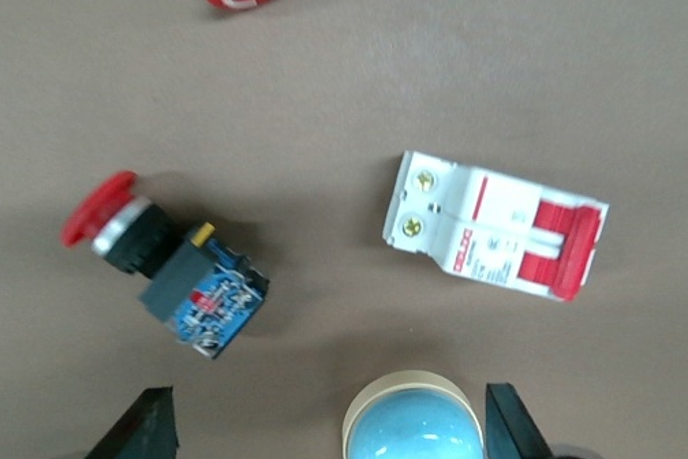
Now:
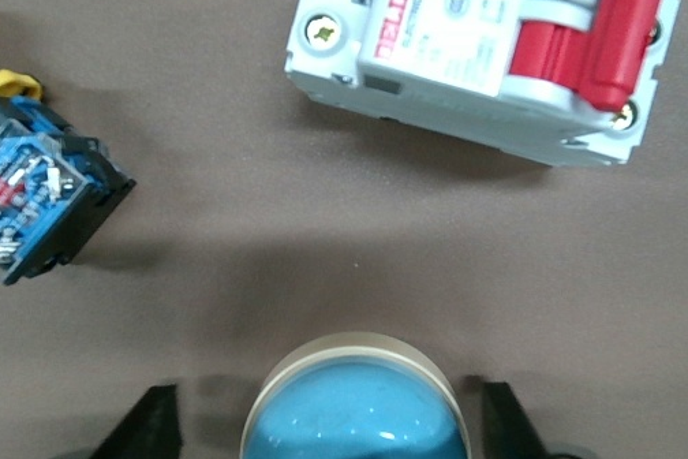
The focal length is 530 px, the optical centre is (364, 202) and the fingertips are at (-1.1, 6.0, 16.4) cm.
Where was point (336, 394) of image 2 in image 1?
[404, 412]
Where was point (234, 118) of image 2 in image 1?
[333, 240]
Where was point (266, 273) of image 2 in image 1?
[354, 335]
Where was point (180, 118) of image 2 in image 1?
[297, 240]
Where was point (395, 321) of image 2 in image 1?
[434, 362]
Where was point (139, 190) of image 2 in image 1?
[272, 287]
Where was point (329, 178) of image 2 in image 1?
[393, 278]
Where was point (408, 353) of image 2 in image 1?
[445, 384]
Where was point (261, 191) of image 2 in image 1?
[350, 285]
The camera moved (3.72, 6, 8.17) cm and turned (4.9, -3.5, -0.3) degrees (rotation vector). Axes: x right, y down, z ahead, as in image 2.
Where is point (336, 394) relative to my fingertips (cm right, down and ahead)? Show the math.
In image 1: (404, 412)
Lens distortion: small
Without the rotation = (404, 412) rotated by (-4.9, 3.5, 0.3) degrees = (438, 468)
Shift in x = 438 - 336 = 102 px
Pixels from centre = 438 - 364 = 74 px
Depth = (focal length * move right - pixels from centre * move ahead) / shift = (530 * 3.72 - 74 * 8.17) / 102 = (1971.6 - 604.58) / 102 = 1367.02 / 102 = 13.4 cm
Right of the camera = (x - centre x) * depth / focal length = (336 - 364) * 13.4 / 530 = -0.7 cm
Down from the camera = (y - centre y) * depth / focal length = (394 - 202) * 13.4 / 530 = 4.9 cm
Offset = (right, down, depth) - fingertips = (-0.7, 4.9, 13.4) - (-1.1, 6.0, 16.4) = (0.4, -1.1, -3.0) cm
Is that point where the fingertips would close? maybe
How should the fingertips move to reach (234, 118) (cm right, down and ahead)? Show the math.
In image 1: (333, 240)
Lens distortion: small
Without the rotation = (333, 240) rotated by (-4.9, 3.5, 0.3) degrees = (365, 286)
Shift in y = 286 - 118 = 168 px
Pixels from centre = 286 - 202 = 84 px
Depth = (focal length * move down - pixels from centre * move ahead) / shift = (530 * 6 - 84 * 8.17) / 168 = (3180 - 686.28) / 168 = 2493.72 / 168 = 14.8 cm
Right of the camera = (x - centre x) * depth / focal length = (234 - 364) * 14.8 / 530 = -3.6 cm
Down from the camera = (y - centre y) * depth / focal length = (118 - 202) * 14.8 / 530 = -2.3 cm
Offset = (right, down, depth) - fingertips = (-3.6, -2.3, 14.8) - (-1.1, 6.0, 16.4) = (-2.5, -8.3, -1.6) cm
Is that point where the fingertips would close? no
